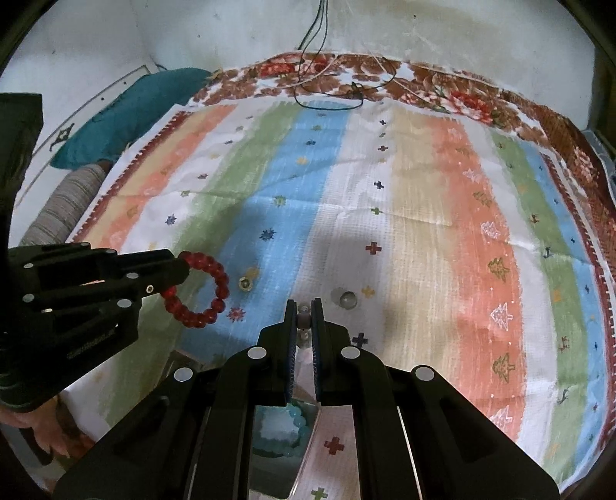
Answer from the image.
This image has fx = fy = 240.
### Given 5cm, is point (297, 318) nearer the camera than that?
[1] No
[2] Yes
[1]

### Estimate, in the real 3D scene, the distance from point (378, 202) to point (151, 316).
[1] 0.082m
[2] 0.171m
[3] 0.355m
[3]

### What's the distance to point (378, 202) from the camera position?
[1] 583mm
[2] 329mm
[2]

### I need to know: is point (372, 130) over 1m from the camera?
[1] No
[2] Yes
[1]

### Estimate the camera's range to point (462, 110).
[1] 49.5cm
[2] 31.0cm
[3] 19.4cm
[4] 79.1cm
[1]

